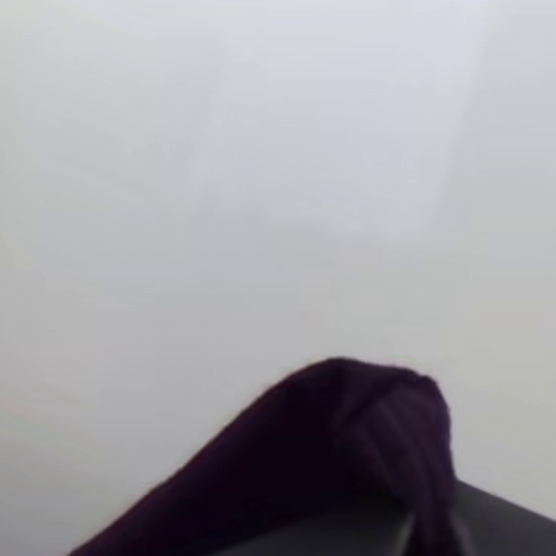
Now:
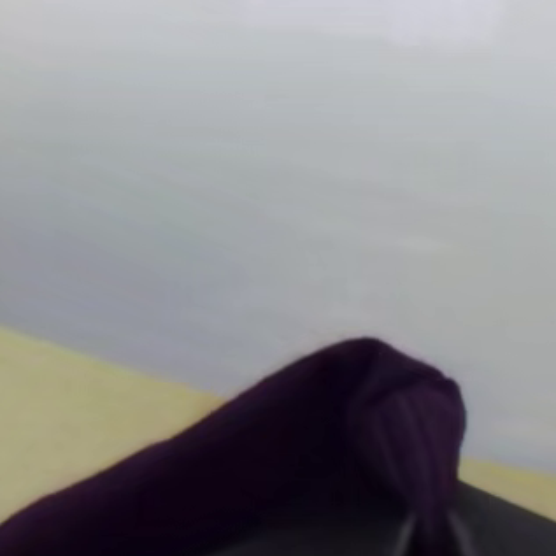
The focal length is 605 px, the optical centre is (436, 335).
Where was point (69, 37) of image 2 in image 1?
[33, 403]
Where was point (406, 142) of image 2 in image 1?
hidden
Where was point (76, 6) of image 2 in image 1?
[39, 379]
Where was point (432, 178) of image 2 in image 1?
out of view
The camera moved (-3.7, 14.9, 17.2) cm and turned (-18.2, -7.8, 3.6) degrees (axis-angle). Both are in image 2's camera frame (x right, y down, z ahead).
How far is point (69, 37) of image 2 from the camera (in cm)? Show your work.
Match in image 1: (33, 403)
Lens distortion: too large to triangulate
Estimated depth ≈ 34.8 cm
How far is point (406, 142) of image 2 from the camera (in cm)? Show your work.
Match in image 1: hidden, so can't triangulate
Estimated depth ≈ 35.6 cm
